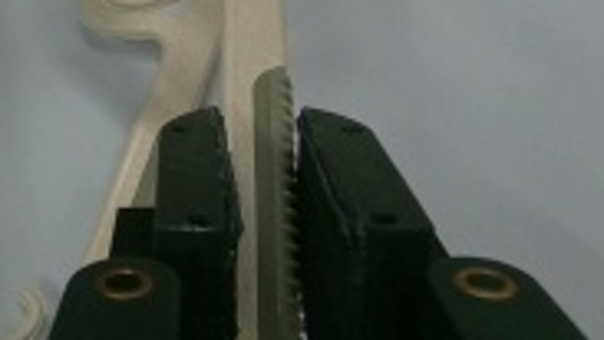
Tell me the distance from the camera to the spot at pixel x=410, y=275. Roughly 0.08m.
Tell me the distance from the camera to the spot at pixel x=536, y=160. Roughly 0.16m.
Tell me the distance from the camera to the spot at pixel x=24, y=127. Roughly 0.15m.
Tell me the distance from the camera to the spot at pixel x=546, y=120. Roughly 0.16m.
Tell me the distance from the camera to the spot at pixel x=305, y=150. Roughly 0.09m.
